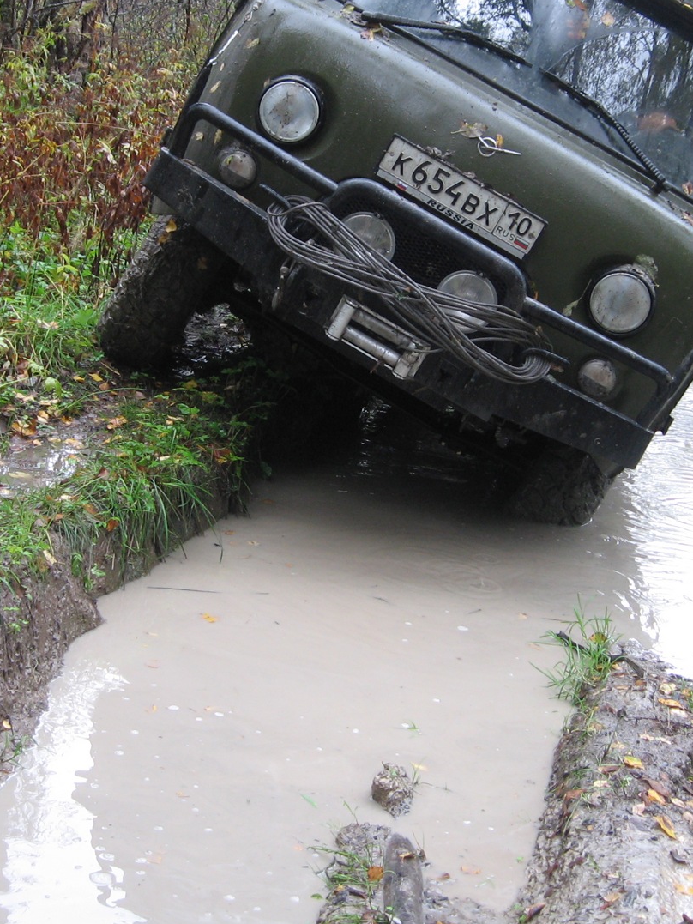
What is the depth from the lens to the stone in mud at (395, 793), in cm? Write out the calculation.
Opposite edges: (392, 763), (393, 817)
Real size across the view ≈ 12.7 cm
Size in the image = √((393 − 392)² + (817 − 763)²) = 54 px
Focal length ≈ 1240 px
Distance from the camera = focal length × real size / size in the image = 1240 × 12.7 / 54 = 291.6 cm
